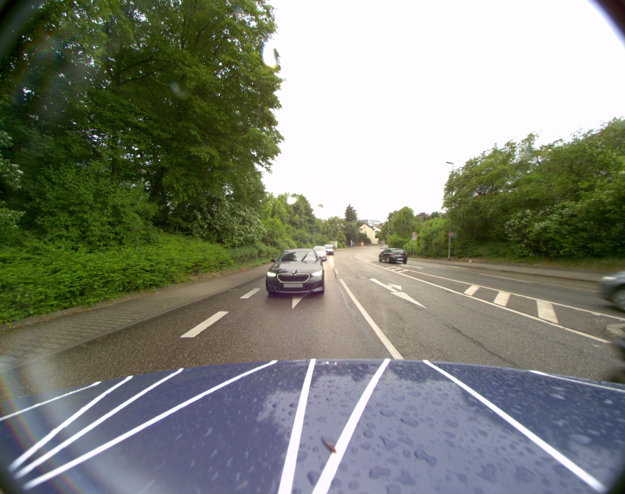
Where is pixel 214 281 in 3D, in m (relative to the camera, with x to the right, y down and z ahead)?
(-4.42, 1.42, 9.81)

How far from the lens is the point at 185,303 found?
6353 millimetres

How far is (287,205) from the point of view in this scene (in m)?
47.3

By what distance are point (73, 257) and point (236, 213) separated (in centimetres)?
971

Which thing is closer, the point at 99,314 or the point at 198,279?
the point at 99,314

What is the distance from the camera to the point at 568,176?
13.3 m

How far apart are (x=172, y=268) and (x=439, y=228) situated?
93.5 feet

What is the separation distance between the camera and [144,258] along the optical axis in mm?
6786

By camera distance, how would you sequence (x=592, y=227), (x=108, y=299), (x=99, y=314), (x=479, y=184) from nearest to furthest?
(x=99, y=314) < (x=108, y=299) < (x=592, y=227) < (x=479, y=184)

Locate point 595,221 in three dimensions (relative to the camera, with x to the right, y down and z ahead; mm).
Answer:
(14371, -1411, 11208)

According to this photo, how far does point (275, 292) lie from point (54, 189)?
700 centimetres

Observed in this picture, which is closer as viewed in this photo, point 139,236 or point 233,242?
point 139,236

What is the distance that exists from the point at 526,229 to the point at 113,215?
74.2 feet

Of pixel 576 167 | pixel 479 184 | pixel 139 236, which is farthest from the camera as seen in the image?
pixel 479 184

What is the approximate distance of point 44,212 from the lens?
214 inches

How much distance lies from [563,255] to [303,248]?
27667 mm

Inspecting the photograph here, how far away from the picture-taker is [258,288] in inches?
355

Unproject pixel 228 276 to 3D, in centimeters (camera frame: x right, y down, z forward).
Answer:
(-437, 137, 1129)

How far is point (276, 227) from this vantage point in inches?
983

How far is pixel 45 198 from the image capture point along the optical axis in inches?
219

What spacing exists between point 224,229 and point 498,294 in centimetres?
1288

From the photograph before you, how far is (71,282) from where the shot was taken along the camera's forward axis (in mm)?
4903

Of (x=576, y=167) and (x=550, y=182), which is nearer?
(x=576, y=167)
